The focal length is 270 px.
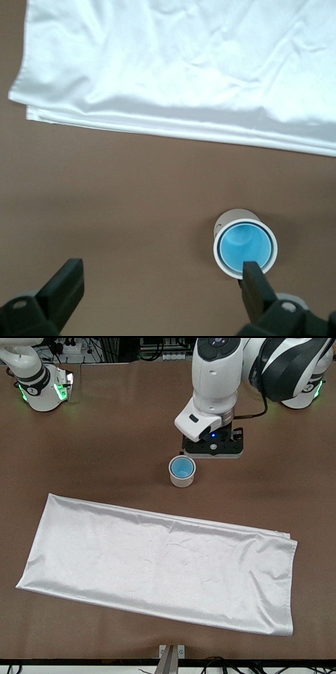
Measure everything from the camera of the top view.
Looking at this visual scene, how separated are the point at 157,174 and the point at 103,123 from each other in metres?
0.134

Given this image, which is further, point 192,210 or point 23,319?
point 192,210

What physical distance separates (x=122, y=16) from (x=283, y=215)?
0.448 m

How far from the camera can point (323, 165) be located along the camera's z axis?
45.2 centimetres

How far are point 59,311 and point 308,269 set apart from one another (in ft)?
1.550

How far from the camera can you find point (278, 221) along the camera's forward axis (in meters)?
0.469

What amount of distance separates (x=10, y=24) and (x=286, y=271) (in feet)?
2.192

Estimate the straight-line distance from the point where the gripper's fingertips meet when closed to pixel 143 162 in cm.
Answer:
33.9

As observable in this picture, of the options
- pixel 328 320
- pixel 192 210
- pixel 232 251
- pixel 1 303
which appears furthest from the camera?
pixel 1 303

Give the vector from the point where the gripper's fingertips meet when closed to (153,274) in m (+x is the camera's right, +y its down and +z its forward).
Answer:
(-0.024, 0.135, 0.344)

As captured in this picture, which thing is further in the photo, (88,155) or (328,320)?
(88,155)

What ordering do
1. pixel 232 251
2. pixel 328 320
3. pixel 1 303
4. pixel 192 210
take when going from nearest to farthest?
1. pixel 328 320
2. pixel 232 251
3. pixel 192 210
4. pixel 1 303

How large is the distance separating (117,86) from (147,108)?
0.067 m

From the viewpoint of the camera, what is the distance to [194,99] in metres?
0.467

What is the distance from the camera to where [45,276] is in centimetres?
53.8

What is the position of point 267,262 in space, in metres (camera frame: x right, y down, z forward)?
(0.150, 0.143, 0.399)

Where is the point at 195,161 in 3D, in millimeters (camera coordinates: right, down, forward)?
(49, -12, 480)

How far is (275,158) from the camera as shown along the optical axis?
1.513 feet

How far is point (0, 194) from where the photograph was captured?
53.5cm

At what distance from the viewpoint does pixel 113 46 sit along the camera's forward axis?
48.0 cm

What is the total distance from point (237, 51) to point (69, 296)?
0.444 meters

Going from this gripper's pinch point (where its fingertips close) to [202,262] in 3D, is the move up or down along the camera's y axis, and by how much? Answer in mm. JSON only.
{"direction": "down", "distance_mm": 110}

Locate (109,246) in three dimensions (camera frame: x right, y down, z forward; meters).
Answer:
(-0.110, 0.149, 0.514)

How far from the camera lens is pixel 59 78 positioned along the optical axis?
49.4 cm

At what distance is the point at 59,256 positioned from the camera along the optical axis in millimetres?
530

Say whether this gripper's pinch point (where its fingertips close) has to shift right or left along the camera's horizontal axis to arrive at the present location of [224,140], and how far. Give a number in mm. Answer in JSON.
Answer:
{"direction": "right", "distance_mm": 100}

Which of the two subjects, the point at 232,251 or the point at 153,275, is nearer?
the point at 232,251
